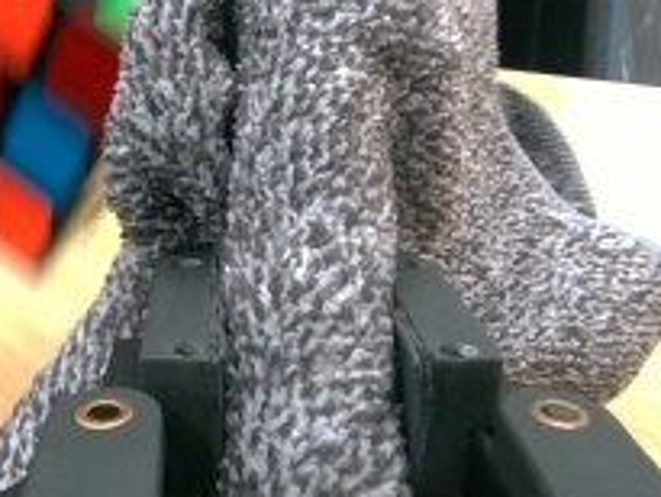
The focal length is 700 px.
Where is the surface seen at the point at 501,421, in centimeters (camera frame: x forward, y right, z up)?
(7.4, 1.7, -1.8)

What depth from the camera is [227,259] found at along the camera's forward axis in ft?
0.285

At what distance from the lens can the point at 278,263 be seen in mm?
82

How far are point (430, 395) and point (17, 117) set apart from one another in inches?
3.26

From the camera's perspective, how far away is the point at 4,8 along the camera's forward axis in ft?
0.341

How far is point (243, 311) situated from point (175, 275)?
0.50 inches

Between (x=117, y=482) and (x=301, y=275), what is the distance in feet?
0.105

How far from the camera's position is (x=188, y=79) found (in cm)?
8.8

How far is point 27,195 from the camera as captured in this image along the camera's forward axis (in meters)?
0.120

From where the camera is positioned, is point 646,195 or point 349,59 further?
point 646,195

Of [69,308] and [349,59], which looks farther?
[69,308]

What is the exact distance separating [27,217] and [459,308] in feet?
0.264

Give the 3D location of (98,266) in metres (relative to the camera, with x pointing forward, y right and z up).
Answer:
(0.390, -0.134, -0.010)

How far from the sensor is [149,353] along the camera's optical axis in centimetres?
7.4

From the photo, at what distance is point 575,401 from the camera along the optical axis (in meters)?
0.077

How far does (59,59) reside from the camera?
0.107 metres

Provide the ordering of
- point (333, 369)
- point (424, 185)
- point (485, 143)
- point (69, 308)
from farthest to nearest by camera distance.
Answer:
1. point (69, 308)
2. point (485, 143)
3. point (424, 185)
4. point (333, 369)

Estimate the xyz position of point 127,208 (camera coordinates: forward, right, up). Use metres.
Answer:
(0.097, -0.029, 0.006)

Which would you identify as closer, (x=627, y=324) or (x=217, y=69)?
(x=217, y=69)

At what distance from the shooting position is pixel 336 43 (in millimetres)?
88

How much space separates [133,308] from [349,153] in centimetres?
4.0

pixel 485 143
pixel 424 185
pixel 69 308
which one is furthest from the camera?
pixel 69 308
